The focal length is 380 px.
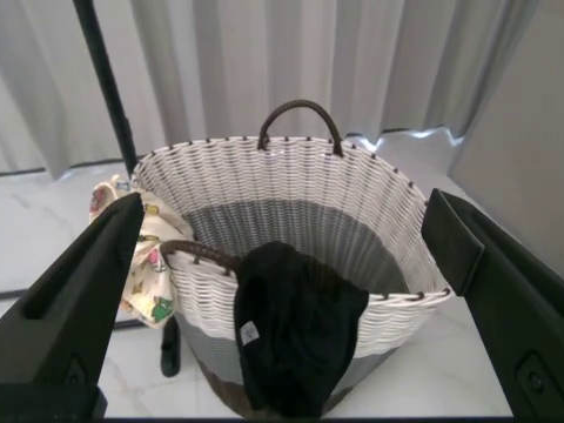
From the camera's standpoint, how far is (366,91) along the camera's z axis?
4.627 feet

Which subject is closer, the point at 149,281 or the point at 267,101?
the point at 149,281

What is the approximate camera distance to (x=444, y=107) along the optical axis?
1549 millimetres

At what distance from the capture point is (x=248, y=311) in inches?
16.32

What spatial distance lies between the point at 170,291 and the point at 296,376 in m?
0.181

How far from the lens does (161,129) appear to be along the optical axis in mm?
1357

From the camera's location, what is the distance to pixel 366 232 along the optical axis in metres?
0.704

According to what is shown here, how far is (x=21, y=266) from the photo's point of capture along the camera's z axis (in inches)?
40.32

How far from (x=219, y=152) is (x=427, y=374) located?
0.641 metres

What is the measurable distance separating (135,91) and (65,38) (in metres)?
0.262

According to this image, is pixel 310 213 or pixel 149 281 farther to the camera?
pixel 310 213

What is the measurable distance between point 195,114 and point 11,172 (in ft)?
2.419

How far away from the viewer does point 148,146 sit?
1.419 m

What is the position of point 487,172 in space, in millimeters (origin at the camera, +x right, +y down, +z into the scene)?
(641, -124, 1240)

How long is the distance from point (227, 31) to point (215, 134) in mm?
361

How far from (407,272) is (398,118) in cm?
109.0

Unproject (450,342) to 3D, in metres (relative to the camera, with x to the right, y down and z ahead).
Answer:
(0.383, 0.299, 0.894)

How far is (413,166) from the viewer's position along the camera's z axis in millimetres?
1453

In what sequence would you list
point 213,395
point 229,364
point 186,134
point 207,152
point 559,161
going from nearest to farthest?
point 229,364 → point 207,152 → point 213,395 → point 559,161 → point 186,134

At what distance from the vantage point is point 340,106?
1.430 m

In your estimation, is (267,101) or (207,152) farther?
(267,101)

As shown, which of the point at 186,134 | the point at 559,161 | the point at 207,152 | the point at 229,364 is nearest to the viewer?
the point at 229,364

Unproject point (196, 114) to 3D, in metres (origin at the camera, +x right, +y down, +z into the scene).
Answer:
(-0.300, -0.339, 1.320)
